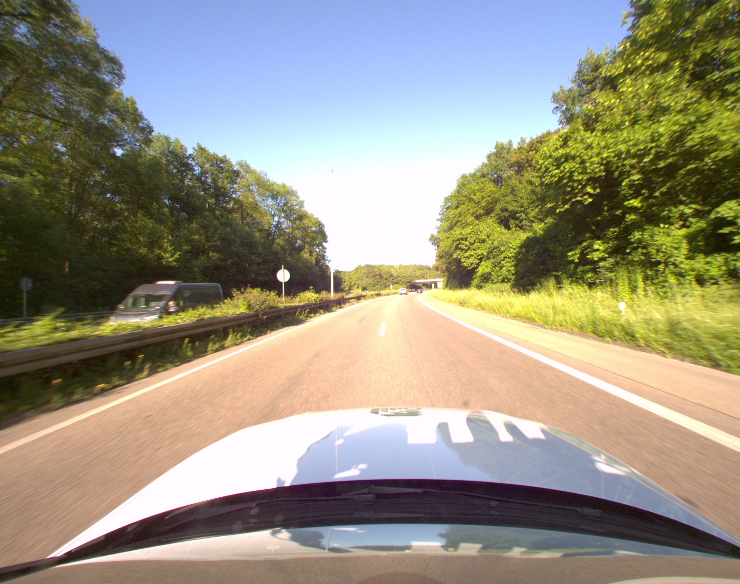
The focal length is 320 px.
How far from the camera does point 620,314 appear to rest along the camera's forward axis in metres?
9.17

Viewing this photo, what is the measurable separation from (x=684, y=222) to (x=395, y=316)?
13.4 meters

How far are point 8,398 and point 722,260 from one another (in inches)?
669

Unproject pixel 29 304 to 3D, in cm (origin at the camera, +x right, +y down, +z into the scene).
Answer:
(-2110, 76, 2126)

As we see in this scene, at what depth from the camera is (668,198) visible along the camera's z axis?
11159 mm

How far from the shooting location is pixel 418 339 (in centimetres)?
961

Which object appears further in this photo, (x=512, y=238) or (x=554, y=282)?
(x=512, y=238)

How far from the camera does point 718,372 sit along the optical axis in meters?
5.19

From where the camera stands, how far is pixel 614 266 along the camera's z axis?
13.8 metres

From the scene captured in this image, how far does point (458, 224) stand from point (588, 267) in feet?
87.1

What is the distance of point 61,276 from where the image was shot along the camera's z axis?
80.8ft

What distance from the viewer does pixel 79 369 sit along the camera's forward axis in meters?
5.67

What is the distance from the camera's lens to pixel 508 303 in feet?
58.1

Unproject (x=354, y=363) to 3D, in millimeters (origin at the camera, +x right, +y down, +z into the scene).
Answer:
(-310, 1477, 6687)

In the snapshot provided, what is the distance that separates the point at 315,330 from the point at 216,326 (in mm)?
3730

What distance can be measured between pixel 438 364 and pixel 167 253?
3136 centimetres

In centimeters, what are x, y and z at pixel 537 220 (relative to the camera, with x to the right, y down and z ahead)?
(1578, -669, 2846)

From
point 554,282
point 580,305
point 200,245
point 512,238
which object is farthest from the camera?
point 200,245

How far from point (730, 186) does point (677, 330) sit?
26.9 feet

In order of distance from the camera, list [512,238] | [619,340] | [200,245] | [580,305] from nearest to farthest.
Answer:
[619,340] < [580,305] < [512,238] < [200,245]

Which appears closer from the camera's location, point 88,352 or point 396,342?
point 88,352

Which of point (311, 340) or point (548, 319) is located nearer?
point (311, 340)

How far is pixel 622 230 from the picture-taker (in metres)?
13.6
